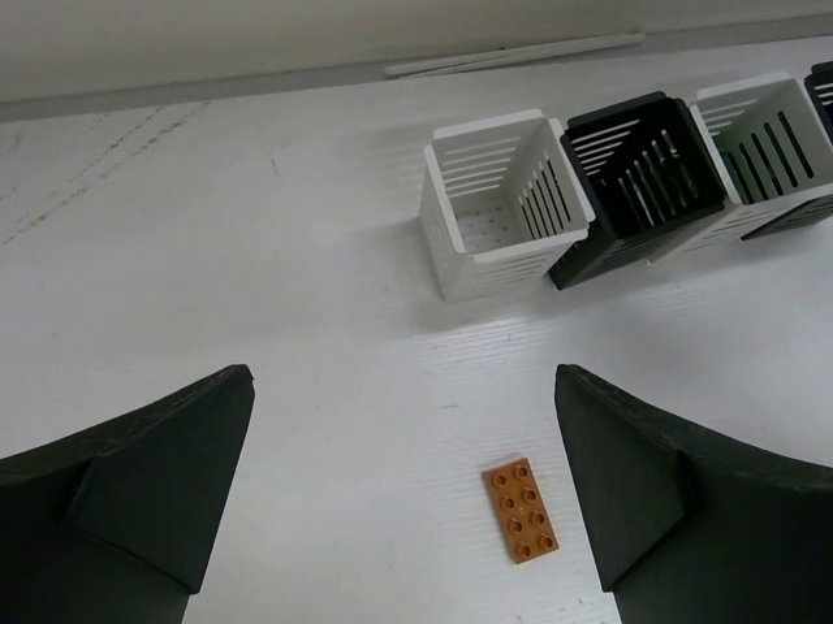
Q: If the image is split into two equal columns numbered 0 and 1 from the right, which holds the black container at (655, 185), column 0 or column 1?
A) column 0
B) column 1
A: A
Q: Seen from the wrist camera, if the orange-brown lego at (510, 484) were carried over to a box held by the gripper, which way would the orange-brown lego at (510, 484) move, left or right?
A) left
B) right
A: A
